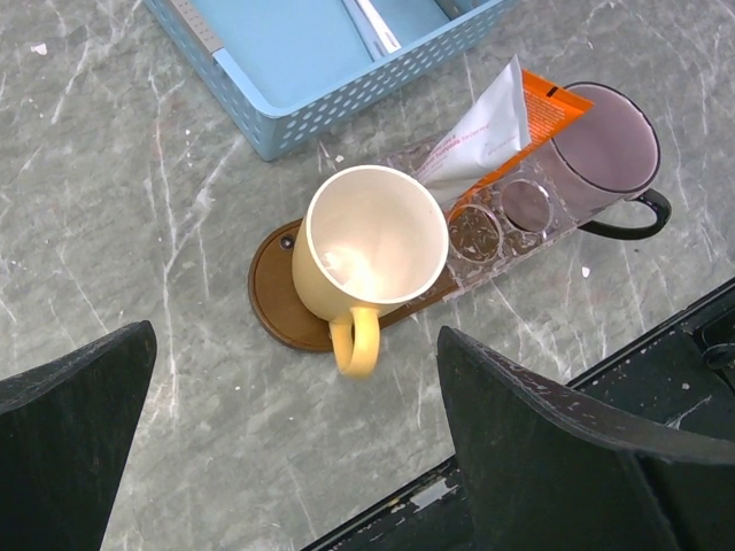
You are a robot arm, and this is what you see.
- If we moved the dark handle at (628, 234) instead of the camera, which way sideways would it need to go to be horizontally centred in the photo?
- Left
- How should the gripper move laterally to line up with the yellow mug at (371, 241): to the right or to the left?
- Right
